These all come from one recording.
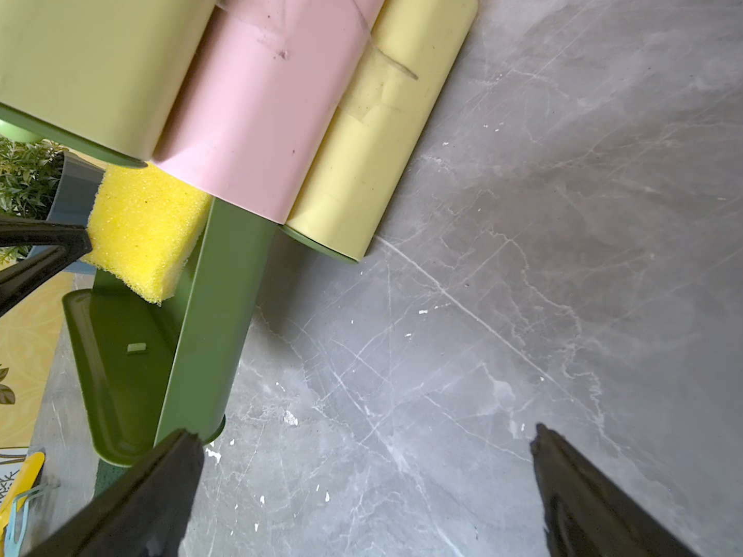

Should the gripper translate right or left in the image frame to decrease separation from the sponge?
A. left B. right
A. left
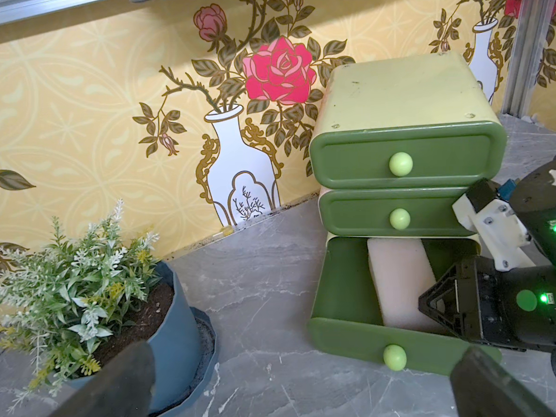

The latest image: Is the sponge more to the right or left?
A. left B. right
B. right
